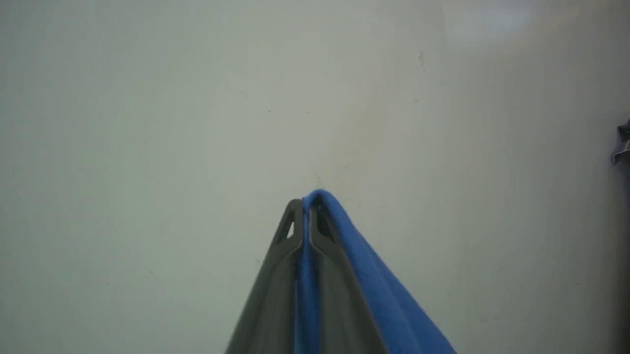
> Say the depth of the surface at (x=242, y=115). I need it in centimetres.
40.0 centimetres
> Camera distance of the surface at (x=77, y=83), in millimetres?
334 millimetres
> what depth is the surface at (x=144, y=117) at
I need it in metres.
0.361 metres
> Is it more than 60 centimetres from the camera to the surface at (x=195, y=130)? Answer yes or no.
No
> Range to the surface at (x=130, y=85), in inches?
13.9 inches
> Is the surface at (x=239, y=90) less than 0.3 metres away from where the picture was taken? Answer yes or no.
No
